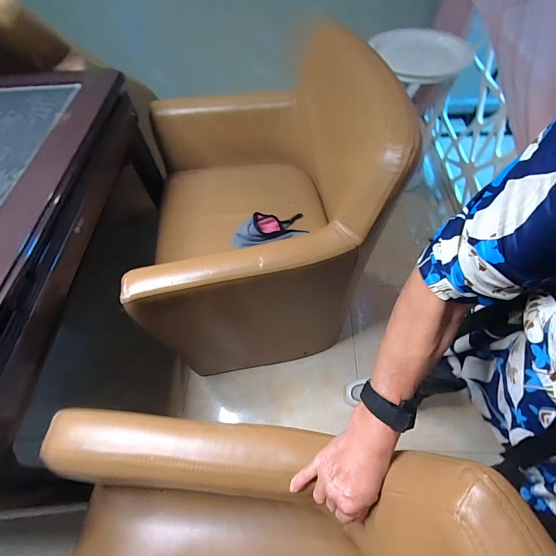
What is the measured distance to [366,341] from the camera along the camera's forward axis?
3.744 feet

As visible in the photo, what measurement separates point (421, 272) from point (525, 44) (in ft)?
4.588

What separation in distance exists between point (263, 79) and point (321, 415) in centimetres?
150.2

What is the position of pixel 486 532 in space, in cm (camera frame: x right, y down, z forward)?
(15.8, 19.3, 23.4)

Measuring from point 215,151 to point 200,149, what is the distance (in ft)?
0.149

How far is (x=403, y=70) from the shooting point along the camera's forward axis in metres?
1.101

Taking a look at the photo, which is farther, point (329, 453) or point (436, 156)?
point (436, 156)

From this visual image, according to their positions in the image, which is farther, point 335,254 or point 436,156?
point 436,156

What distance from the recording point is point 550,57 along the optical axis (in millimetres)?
1174

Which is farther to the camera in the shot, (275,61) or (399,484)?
(275,61)

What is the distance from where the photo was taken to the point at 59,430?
0.432m

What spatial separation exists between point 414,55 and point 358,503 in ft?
4.509

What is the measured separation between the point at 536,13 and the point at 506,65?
6.13 inches

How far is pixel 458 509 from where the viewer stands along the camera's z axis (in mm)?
249

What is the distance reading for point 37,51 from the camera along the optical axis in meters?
0.684

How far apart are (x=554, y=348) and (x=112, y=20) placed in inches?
62.58

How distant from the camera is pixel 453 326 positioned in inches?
12.75

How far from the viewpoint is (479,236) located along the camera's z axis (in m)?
0.247

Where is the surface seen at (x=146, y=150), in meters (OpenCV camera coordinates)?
(-0.379, -0.369, 0.888)

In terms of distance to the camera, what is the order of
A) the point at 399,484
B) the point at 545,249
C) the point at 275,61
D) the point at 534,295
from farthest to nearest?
the point at 275,61 > the point at 399,484 > the point at 534,295 > the point at 545,249

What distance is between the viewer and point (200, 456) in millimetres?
417

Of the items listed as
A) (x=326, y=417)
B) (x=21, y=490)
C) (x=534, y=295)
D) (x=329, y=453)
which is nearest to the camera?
(x=534, y=295)

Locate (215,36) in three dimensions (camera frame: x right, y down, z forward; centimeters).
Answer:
(-23.1, -89.7, 114.4)
